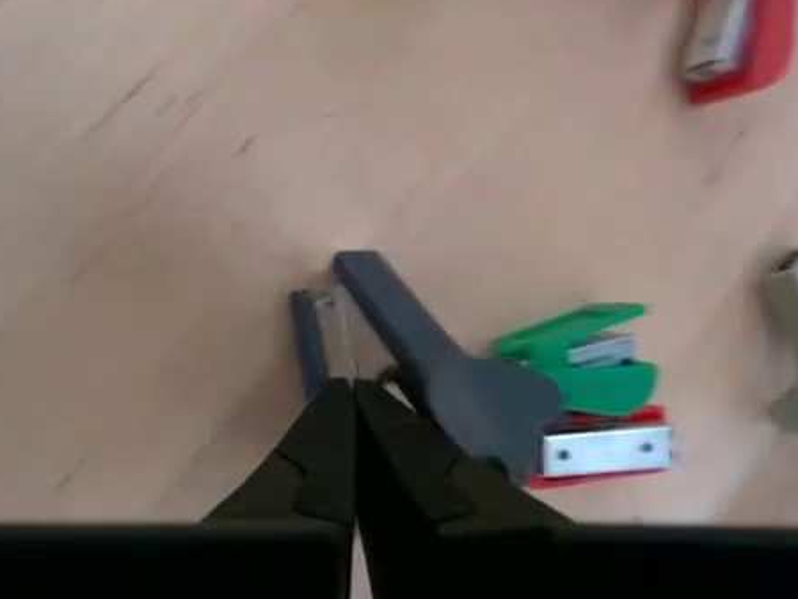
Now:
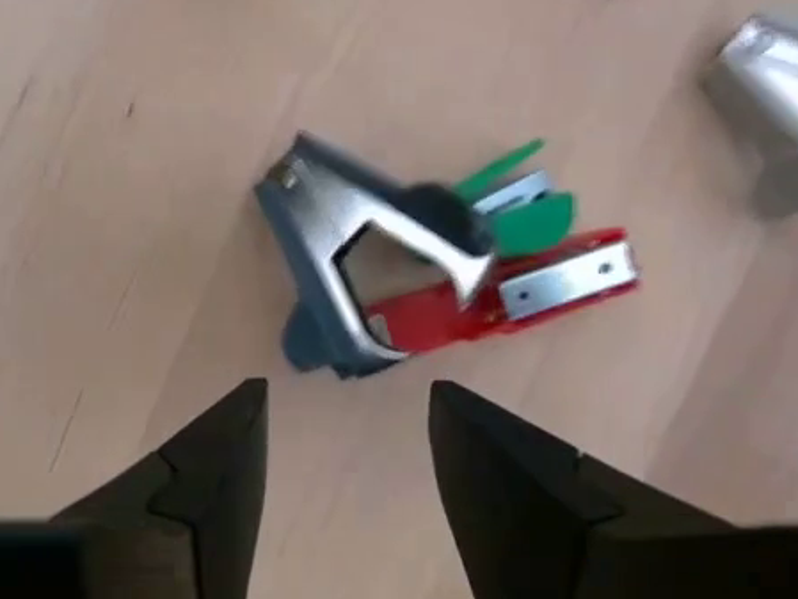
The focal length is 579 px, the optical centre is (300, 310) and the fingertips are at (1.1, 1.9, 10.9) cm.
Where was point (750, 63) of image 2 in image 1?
out of view
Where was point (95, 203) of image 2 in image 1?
[171, 239]
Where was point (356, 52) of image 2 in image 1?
[483, 164]
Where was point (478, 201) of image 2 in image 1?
[570, 349]
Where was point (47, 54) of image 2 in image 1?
[174, 53]
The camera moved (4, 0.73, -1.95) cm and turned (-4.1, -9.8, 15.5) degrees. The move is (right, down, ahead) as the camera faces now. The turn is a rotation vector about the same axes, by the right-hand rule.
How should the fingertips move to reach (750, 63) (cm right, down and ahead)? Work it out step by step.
Match in image 1: out of view, so can't triangulate
Depth by eye ≈ 14.9 cm
Right of the camera ≈ 11.8 cm
Down from the camera ≈ -6.5 cm
Offset = (right, down, depth) - fingertips = (11.8, -6.5, 14.9) - (1.1, 1.9, 10.9) = (10.7, -8.4, 4.0) cm
If I closed now, would that point be between the fingertips? no
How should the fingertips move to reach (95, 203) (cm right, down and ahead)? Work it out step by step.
Match in image 1: (171, 239)
Lens distortion: small
With the camera's turn undone = (171, 239) rotated by (4.1, 9.8, -15.5) degrees = (251, 223)
Parallax in x = 251 - 95 = 156 px
Pixels from centre = 251 - 300 = -49 px
Depth = (focal length * move right - pixels from centre * move ahead) / parallax = (579 * 4 - (-49) * (-1.95)) / 156 = (2316 - 95.55) / 156 = 2220.45 / 156 = 14.2 cm
Right of the camera = (x - centre x) * depth / focal length = (95 - 300) * 14.2 / 579 = -5.0 cm
Down from the camera = (y - centre y) * depth / focal length = (203 - 310) * 14.2 / 579 = -2.6 cm
Offset = (right, down, depth) - fingertips = (-5.0, -2.6, 14.2) - (1.1, 1.9, 10.9) = (-6.1, -4.5, 3.3) cm
If I closed now, would that point be between the fingertips? no
